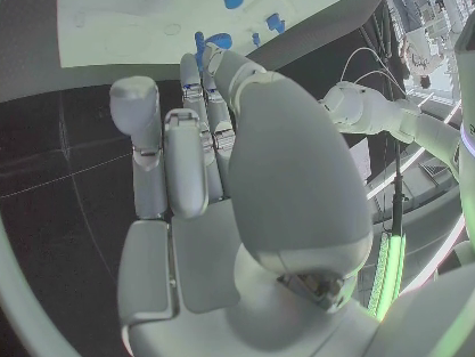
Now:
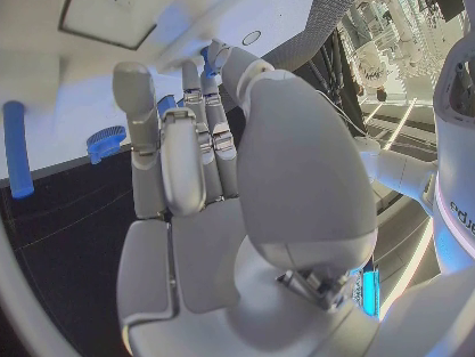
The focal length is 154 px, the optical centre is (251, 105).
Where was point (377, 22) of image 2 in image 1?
[429, 7]
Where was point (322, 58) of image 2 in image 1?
[372, 27]
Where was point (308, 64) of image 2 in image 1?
[360, 29]
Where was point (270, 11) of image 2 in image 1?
out of view
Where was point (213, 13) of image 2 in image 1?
out of view
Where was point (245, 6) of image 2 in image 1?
out of view
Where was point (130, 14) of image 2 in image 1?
out of view
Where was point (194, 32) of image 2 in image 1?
out of view
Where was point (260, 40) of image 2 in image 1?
out of view
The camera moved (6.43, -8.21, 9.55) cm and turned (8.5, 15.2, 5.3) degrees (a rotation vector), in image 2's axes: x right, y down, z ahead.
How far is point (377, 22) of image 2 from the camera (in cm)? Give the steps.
Same point in image 1: (429, 7)
Lens distortion: too large to triangulate
Depth by eye ≈ 222.6 cm
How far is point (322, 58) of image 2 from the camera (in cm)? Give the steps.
Same point in image 1: (372, 27)
Lens distortion: too large to triangulate
Depth by eye ≈ 75.7 cm
